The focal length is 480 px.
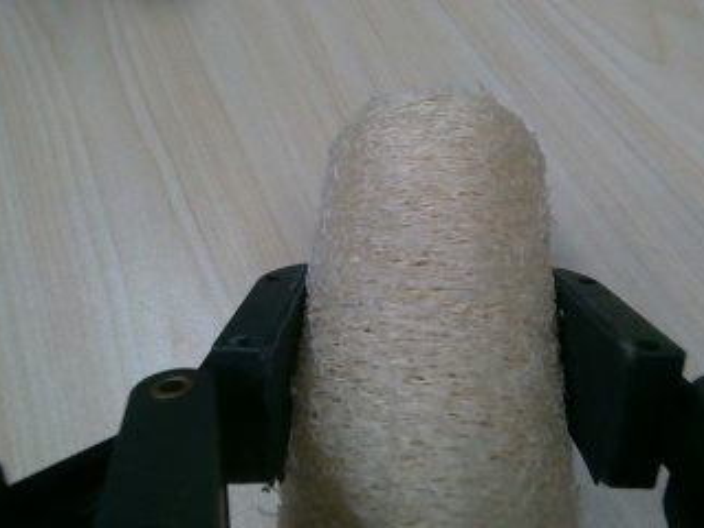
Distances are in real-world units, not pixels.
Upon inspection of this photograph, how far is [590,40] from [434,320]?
0.139 meters

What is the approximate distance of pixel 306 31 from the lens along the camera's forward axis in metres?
0.166

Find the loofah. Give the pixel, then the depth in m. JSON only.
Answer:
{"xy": [427, 320], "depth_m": 0.060}

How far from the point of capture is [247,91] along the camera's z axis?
15.9 cm

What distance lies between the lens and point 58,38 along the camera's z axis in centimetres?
17.9

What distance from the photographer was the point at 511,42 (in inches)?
6.07

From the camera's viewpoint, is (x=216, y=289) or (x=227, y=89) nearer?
(x=216, y=289)

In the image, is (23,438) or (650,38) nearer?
(23,438)

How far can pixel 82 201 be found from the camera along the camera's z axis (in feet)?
0.496

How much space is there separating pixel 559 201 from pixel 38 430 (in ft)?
0.500

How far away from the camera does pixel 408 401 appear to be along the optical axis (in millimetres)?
57

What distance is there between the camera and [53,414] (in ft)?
0.420

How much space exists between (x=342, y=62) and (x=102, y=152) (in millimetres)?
83

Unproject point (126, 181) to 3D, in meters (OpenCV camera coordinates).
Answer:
(-0.070, -0.026, 0.152)

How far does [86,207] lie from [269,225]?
59mm

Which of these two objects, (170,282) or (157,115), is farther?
(157,115)

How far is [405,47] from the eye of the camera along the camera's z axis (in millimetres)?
158

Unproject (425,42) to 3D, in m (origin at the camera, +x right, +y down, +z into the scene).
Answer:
(0.025, -0.074, 0.158)
